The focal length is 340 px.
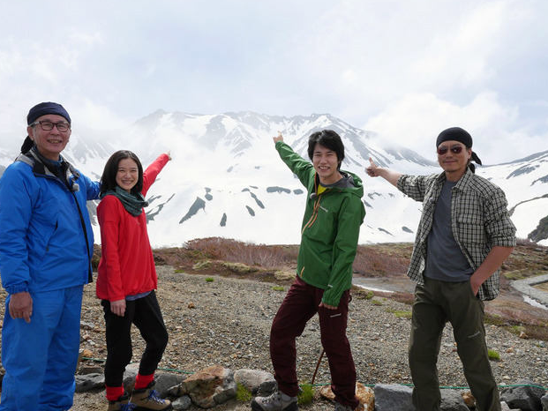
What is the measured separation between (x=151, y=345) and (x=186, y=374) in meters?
1.57

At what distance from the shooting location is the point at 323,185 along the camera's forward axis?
3468 mm

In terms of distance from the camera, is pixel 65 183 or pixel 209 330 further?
pixel 209 330

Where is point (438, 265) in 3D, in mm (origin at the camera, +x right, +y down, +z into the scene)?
(1571, 571, 3240)

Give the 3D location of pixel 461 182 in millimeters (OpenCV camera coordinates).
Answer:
(1773, -221, 3209)

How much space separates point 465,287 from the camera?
10.1ft

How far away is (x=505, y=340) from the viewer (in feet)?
27.1

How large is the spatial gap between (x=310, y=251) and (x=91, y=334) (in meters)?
4.80

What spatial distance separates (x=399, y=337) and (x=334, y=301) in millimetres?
5758

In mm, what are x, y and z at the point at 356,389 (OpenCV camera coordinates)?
(1006, 2230, 4104)

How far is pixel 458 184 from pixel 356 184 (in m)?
0.94

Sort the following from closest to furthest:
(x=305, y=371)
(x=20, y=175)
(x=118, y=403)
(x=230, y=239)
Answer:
(x=20, y=175) → (x=118, y=403) → (x=305, y=371) → (x=230, y=239)

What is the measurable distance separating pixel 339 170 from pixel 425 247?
46.3 inches

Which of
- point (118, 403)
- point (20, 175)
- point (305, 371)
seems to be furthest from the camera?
point (305, 371)

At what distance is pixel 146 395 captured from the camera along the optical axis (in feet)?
11.7

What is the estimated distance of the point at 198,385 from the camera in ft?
13.0

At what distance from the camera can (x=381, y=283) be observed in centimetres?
2211

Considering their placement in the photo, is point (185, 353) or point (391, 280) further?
point (391, 280)

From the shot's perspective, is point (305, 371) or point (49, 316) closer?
point (49, 316)

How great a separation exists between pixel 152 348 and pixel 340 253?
211cm

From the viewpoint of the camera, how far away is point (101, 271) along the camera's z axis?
3216 millimetres

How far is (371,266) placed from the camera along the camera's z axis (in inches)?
1054

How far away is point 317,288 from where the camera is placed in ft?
11.1
